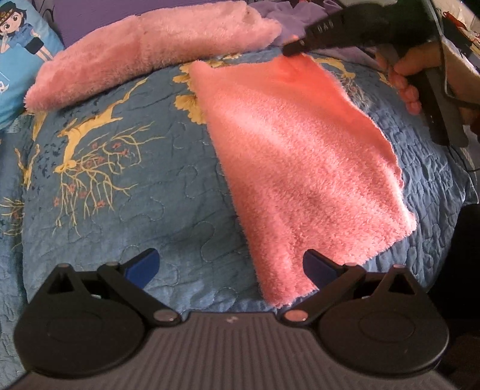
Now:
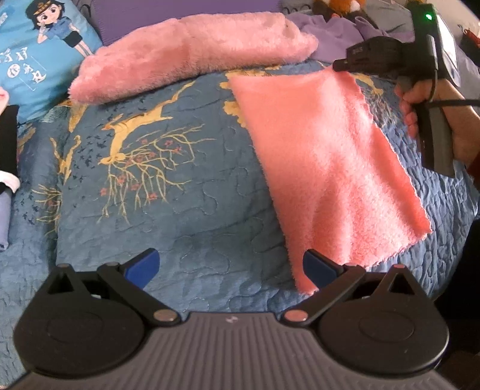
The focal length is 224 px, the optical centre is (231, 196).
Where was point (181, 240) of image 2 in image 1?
[127, 250]
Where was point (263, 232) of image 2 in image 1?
[214, 238]
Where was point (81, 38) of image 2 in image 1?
[42, 44]
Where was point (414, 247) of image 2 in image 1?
[396, 244]
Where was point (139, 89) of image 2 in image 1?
[91, 91]
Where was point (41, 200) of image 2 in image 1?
[6, 213]
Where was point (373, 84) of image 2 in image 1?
[343, 67]
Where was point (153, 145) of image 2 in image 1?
[102, 149]
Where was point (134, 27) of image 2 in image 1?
[94, 28]
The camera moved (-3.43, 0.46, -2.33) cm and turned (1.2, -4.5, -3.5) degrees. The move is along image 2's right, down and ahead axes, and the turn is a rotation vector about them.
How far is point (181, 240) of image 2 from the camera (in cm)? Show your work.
Same point in image 1: (127, 250)
Lens distortion: too large to triangulate
Depth ≈ 21.9 cm
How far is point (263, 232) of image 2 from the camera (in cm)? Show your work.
Same point in image 1: (214, 238)
Lens distortion: small
Corrected for the turn = (214, 238) rotated by (-1.2, 4.5, 3.5) degrees = (229, 242)
Disparity in x = 229 − 263 = -34 px
Pixels from centre = 229 − 231 = -2 px
Depth = (focal length × move right − pixels from centre × move ahead) / disparity = (224 × (-3.43) − (-2) × (-2.33)) / (-34) = (-768.32 − 4.66) / (-34) = -772.98 / (-34) = 22.7 cm
